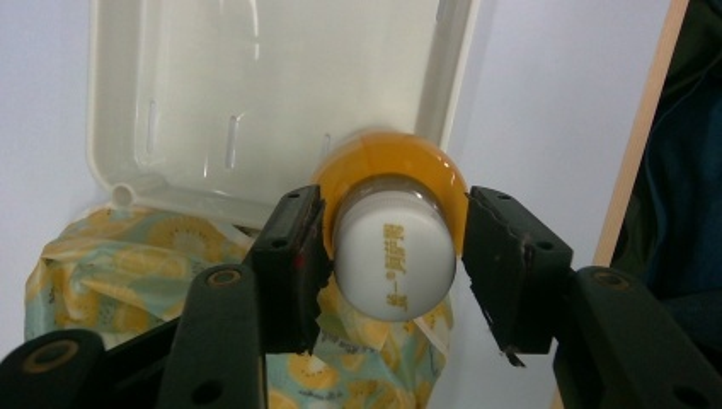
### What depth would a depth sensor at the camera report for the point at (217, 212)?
237 millimeters

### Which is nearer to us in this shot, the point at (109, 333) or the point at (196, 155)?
the point at (109, 333)

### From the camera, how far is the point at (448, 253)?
92 millimeters

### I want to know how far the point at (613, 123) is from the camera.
239 millimeters

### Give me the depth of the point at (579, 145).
242 millimeters

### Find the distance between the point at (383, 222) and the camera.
90 millimeters

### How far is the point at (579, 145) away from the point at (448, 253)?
200 millimeters

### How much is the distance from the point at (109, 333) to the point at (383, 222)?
164 millimeters

